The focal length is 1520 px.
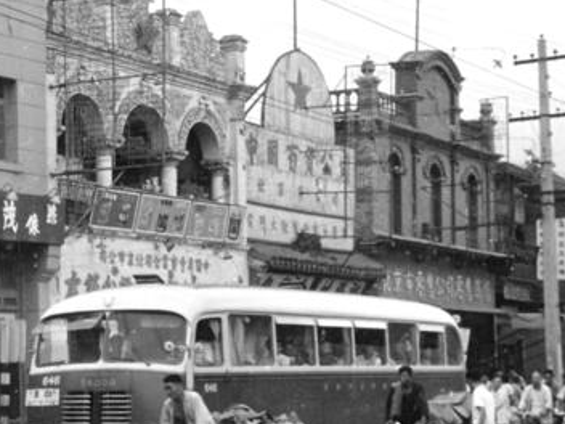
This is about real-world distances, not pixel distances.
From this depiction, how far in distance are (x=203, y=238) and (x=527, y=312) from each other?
23388 millimetres

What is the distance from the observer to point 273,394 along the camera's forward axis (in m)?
20.8

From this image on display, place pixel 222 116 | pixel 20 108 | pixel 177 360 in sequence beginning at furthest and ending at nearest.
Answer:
1. pixel 222 116
2. pixel 20 108
3. pixel 177 360

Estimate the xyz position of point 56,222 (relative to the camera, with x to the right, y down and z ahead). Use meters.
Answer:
(-4.59, 0.21, 30.71)

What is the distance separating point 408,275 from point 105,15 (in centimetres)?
1649

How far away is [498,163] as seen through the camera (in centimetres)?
5440

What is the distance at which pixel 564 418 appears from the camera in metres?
27.8

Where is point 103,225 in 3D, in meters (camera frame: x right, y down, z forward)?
(-3.82, 0.29, 32.24)

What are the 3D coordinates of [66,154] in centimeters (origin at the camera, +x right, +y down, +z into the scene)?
(-455, -120, 3183)

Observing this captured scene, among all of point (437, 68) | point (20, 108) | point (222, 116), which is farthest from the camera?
point (437, 68)

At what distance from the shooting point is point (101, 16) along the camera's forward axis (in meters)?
32.0

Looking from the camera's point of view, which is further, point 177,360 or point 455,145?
point 455,145

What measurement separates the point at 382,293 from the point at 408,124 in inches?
222

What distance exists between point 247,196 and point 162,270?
445 centimetres

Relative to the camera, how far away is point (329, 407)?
2215 cm

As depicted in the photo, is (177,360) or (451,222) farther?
(451,222)

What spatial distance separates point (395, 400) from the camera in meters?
21.1

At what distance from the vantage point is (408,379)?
20908 mm

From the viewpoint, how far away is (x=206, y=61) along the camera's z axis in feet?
116

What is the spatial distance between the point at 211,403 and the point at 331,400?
3.24m

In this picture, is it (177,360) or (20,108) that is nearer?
(177,360)

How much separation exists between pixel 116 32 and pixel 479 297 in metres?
22.4

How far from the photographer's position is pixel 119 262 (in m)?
32.7
